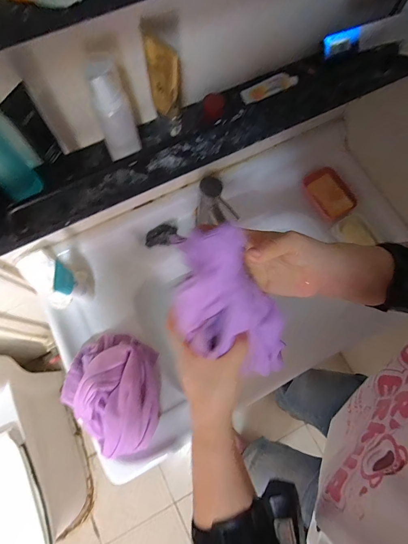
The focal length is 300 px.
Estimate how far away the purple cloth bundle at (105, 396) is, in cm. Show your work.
Endpoints: (110, 333), (111, 459)
True size ~ 23.5 cm
Size in pixels = sqrt((111 - 110)**2 + (459 - 333)**2) = 126 px
Distance = focal length * true size / size in pixels = 300 * 23.5 / 126 = 56.0 cm
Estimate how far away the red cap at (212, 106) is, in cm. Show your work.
Endpoints: (214, 93), (214, 120)
True size ~ 4.0 cm
Size in pixels = 120 - 93 = 27 px
Distance = focal length * true size / size in pixels = 300 * 4.0 / 27 = 44.4 cm
